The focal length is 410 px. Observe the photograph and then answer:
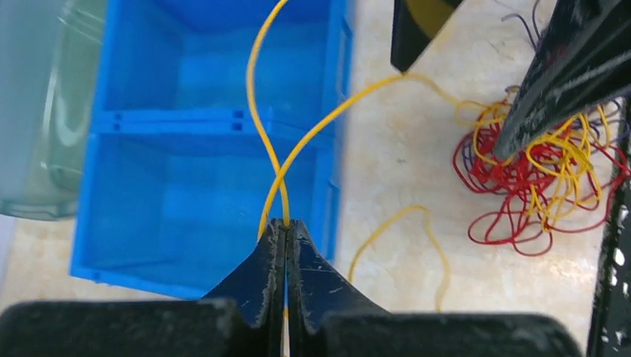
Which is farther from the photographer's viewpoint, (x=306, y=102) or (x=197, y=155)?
(x=197, y=155)

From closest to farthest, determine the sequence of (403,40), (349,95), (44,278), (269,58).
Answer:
(403,40), (349,95), (269,58), (44,278)

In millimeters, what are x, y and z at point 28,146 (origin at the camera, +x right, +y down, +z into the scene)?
(-412, -46, 557)

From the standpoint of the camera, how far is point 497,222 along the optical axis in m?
0.365

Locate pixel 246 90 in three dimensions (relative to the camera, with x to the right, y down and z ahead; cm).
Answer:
(-8.0, -10.1, 46.6)

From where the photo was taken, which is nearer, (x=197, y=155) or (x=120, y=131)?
(x=120, y=131)

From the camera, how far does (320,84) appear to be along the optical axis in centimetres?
43.5

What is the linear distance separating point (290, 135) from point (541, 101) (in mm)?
200

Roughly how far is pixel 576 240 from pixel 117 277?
15.44 inches

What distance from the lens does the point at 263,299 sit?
78mm

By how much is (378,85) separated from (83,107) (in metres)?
0.417

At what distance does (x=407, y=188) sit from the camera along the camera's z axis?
1.293 feet

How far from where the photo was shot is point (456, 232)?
375mm

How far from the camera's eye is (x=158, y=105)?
46.7cm

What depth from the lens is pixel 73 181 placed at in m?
0.543

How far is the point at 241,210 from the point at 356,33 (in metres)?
0.224

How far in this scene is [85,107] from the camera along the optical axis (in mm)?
555

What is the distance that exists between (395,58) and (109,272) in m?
0.308

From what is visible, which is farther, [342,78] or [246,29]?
[246,29]

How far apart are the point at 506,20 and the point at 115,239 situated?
1.432 feet

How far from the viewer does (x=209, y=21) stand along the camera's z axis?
46.5 cm

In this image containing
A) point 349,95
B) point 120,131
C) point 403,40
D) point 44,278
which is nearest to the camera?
point 403,40

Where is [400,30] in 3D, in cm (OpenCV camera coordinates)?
(4.8, -8.4, 23.7)
